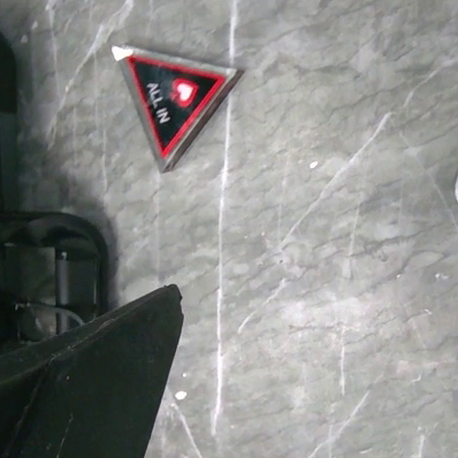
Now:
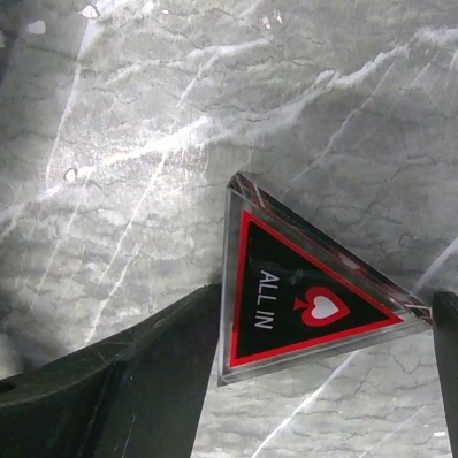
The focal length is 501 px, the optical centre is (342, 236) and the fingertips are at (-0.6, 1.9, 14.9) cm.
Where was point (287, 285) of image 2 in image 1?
[163, 87]
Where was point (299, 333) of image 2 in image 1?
[183, 115]
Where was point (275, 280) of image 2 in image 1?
[156, 86]
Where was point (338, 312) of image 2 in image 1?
[193, 89]
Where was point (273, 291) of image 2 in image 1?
[158, 94]
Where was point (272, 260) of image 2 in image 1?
[151, 79]
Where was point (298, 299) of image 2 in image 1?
[171, 93]
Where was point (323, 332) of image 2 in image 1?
[193, 107]
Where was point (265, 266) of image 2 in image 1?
[149, 81]
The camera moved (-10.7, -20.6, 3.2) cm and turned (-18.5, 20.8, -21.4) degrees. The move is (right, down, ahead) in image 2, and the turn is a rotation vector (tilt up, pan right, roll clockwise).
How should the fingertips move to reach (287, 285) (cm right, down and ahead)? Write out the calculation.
Same point in image 1: (163, 87)
Lens distortion: small
Corrected for the turn = (163, 87) rotated by (18.5, -20.8, 21.4) degrees = (-9, -312)
Parallax in y = -312 - 285 = -597 px
Pixels from centre = -312 - 236 = -548 px
Depth = (focal length * move down - pixels from centre * move ahead) / parallax = (501 * (-20.6) - (-548) * 3.2) / (-597) = (-10320.6 - (-1753.6)) / (-597) = -8567 / (-597) = 14.4 cm
Right of the camera = (x - centre x) * depth / focal length = (287 - 342) * 14.4 / 501 = -1.6 cm
Down from the camera = (y - centre y) * depth / focal length = (285 - 236) * 14.4 / 501 = 1.4 cm
From the fingertips = (right, down, depth) - fingertips = (-1.6, 1.4, 14.4) - (-0.6, 1.9, 14.9) = (-1.0, -0.5, -0.5) cm
Between the fingers? yes
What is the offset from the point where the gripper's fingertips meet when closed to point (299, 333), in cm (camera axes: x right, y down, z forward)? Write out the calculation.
Same point in image 1: (183, 115)
Lens distortion: small
Corrected for the turn = (183, 115) rotated by (18.5, -20.8, 21.4) degrees = (14, -246)
Parallax in y = -246 - 333 = -579 px
Pixels from centre = -246 - 236 = -482 px
Depth = (focal length * move down - pixels from centre * move ahead) / parallax = (501 * (-20.6) - (-482) * 3.2) / (-579) = (-10320.6 - (-1542.4)) / (-579) = -8778.2 / (-579) = 15.2 cm
Right of the camera = (x - centre x) * depth / focal length = (299 - 342) * 15.2 / 501 = -1.3 cm
Down from the camera = (y - centre y) * depth / focal length = (333 - 236) * 15.2 / 501 = 2.9 cm
From the fingertips = (right, down, depth) - fingertips = (-1.3, 2.9, 15.2) - (-0.6, 1.9, 14.9) = (-0.7, 1.0, 0.3) cm
Between the fingers? yes
